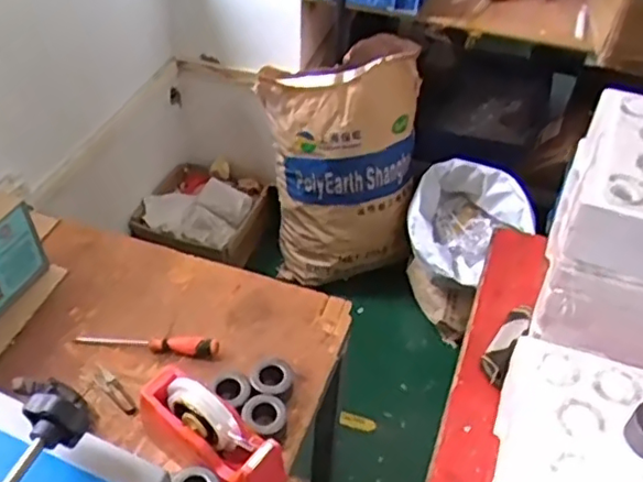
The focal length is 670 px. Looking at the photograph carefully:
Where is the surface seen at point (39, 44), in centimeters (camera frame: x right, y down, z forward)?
(-57.7, -40.2, 134.4)

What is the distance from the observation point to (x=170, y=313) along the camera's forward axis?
105.0cm

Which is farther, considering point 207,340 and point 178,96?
point 178,96

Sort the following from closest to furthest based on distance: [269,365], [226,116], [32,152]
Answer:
[269,365], [32,152], [226,116]

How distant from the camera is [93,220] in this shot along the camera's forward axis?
1.982 m

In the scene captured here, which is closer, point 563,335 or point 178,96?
point 563,335

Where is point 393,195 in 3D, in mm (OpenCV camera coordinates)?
(186, -118, 1732)

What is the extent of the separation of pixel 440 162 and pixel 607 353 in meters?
0.954

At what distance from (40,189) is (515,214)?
45.08 inches

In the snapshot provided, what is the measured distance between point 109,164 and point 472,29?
1071 millimetres

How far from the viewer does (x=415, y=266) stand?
1737 millimetres

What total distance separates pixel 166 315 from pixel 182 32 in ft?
3.267

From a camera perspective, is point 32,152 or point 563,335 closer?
point 563,335

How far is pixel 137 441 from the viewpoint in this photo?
90.9 cm

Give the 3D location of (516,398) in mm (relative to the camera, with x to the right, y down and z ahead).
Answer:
(235, 191, 813)

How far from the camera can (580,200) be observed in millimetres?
827

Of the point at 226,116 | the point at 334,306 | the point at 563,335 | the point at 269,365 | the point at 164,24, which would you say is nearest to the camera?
the point at 563,335

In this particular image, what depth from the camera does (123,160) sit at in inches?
76.51

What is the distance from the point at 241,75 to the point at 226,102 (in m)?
0.126

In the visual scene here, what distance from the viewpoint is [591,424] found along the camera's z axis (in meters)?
0.786

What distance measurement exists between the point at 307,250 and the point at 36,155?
73.9 cm

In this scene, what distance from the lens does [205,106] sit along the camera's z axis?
193.2 cm

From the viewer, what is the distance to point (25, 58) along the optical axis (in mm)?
1300
